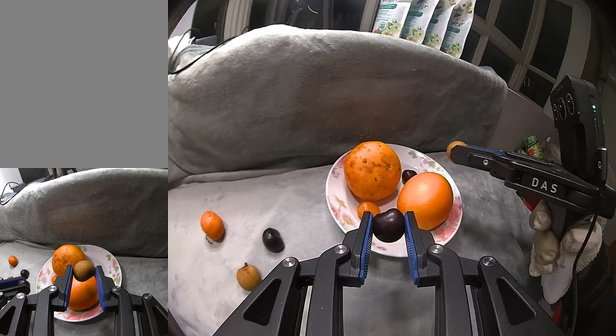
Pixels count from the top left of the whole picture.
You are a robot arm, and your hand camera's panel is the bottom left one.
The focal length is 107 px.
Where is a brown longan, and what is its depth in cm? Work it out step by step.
Location: (84, 270)
Endpoints: (77, 262), (89, 278)
Apparent size = sqrt((89 - 77)^2 + (278 - 262)^2) = 20 px
Physical size ≈ 2.3 cm
Depth = focal length * physical size / apparent size = 107 * 2.3 / 20 = 12.3 cm
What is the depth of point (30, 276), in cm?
26.3
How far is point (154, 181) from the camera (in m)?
0.122
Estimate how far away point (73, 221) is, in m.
0.231
